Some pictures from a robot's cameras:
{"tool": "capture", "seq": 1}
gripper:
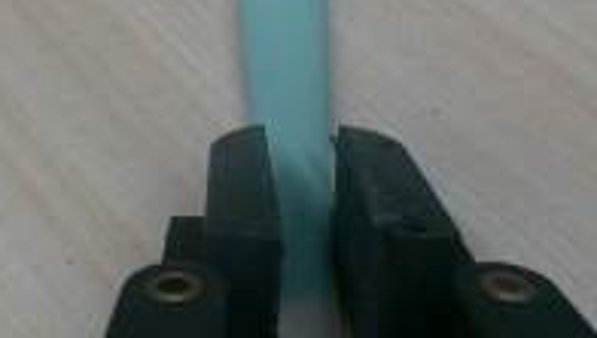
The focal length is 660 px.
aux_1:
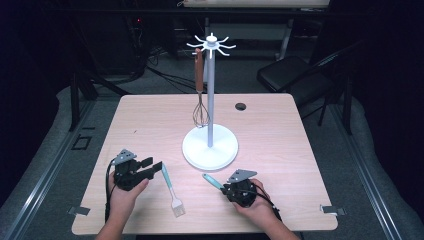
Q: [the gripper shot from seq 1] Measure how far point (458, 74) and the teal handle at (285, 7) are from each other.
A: 0.042 m.
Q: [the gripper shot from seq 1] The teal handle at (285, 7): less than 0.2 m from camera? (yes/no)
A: Yes.
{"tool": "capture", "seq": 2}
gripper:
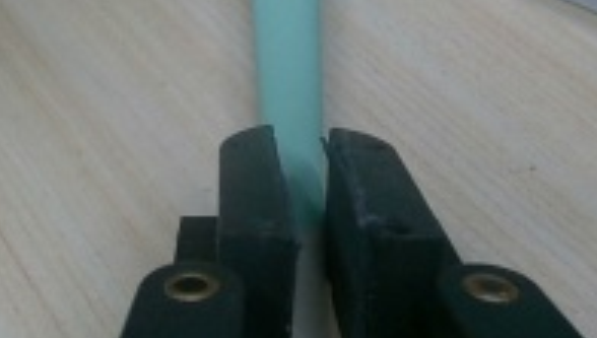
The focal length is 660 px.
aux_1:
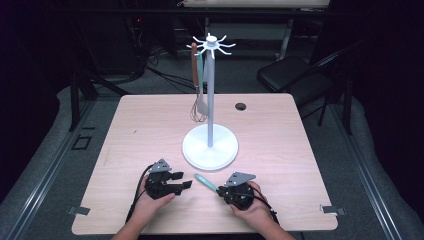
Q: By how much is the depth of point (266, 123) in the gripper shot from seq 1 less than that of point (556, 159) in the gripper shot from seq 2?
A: 0.031 m.
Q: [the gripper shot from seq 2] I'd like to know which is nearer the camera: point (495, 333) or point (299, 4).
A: Point (495, 333).
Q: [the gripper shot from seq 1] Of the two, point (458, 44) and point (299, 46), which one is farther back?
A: Point (458, 44).
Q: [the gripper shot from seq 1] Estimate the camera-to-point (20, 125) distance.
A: 0.121 m.
